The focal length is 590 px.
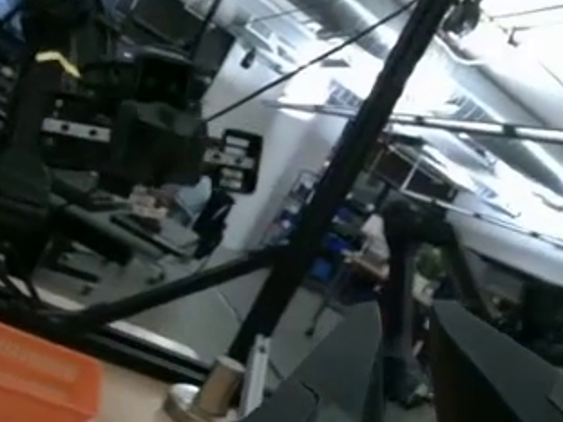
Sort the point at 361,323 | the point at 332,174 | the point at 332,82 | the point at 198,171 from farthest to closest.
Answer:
1. the point at 332,82
2. the point at 332,174
3. the point at 198,171
4. the point at 361,323

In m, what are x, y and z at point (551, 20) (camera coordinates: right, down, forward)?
(1.782, -1.257, 3.699)

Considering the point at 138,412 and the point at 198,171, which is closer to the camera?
the point at 198,171

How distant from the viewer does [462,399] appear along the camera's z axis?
80 mm

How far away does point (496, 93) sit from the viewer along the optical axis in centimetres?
474.1

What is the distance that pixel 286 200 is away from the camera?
4.77m

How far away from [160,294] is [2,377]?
0.25 metres

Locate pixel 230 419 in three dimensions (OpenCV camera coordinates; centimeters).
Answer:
(-6.0, 25.7, 72.9)

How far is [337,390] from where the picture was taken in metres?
0.07

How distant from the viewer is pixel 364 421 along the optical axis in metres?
0.07

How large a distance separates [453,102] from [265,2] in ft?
5.79

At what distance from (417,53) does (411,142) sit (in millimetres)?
4513

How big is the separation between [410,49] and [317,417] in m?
0.78

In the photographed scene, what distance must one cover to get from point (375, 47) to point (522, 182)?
5.663 ft

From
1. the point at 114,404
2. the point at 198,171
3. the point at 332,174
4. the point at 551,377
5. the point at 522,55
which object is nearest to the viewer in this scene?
the point at 551,377

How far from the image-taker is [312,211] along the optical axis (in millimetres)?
805

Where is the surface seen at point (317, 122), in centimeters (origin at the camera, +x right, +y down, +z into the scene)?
(30.6, -71.7, 476.7)

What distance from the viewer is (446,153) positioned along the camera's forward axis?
515.1 cm

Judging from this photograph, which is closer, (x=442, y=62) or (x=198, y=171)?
(x=198, y=171)

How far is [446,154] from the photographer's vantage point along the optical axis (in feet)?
16.90

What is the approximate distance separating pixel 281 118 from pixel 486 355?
480.4 centimetres

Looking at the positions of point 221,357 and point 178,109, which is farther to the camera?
point 221,357

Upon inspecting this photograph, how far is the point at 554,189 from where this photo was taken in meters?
4.76
